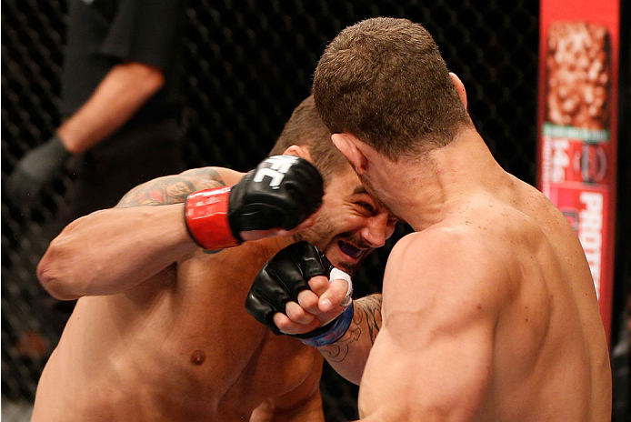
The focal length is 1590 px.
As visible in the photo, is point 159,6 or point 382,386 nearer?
point 382,386

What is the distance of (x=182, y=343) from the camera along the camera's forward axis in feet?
7.93

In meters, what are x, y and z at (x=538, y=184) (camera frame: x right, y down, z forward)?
(0.59, -0.07, 4.23)

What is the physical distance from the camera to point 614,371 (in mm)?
4523

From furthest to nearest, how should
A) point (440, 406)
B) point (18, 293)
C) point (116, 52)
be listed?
point (18, 293) → point (116, 52) → point (440, 406)

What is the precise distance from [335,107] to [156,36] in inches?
86.4

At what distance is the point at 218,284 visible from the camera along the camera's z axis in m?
2.44

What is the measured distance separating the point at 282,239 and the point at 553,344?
0.99 metres

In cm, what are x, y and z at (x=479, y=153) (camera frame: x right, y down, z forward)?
(19, -7, 182)

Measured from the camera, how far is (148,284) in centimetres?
236

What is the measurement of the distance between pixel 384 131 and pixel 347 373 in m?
0.89

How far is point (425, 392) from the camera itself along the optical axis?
156 cm

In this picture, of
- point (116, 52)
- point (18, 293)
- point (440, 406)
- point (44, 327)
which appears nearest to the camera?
point (440, 406)

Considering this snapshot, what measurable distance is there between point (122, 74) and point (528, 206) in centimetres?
235

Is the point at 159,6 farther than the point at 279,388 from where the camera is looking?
Yes

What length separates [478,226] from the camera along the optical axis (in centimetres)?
166

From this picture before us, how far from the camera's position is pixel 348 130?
6.26 ft

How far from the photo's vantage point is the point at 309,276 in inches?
86.0

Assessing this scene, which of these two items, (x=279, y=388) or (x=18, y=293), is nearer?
(x=279, y=388)

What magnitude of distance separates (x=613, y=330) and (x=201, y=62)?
1853 mm

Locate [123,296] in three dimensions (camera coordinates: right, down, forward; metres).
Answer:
(-0.29, 0.13, 2.37)

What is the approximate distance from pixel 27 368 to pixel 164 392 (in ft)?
11.2

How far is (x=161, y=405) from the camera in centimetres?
250
